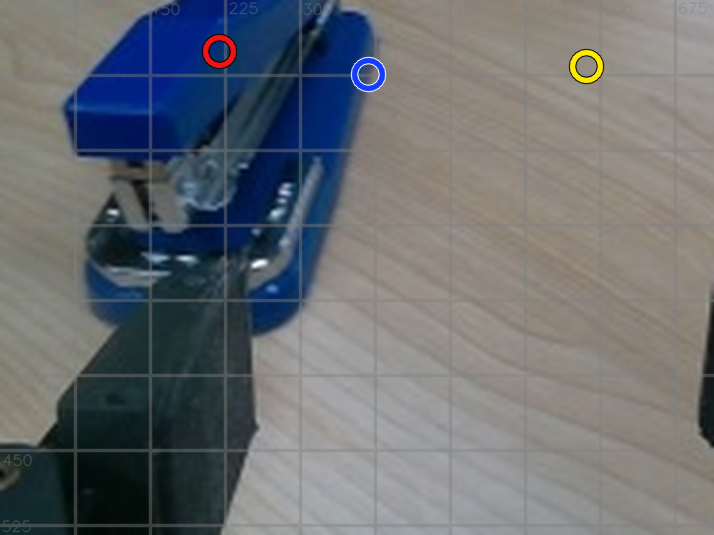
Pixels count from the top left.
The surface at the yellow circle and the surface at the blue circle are 7.1 cm apart.
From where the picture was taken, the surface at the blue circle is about 27.2 cm away.
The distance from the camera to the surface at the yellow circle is 26.5 cm.
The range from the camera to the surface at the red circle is 19.3 cm.
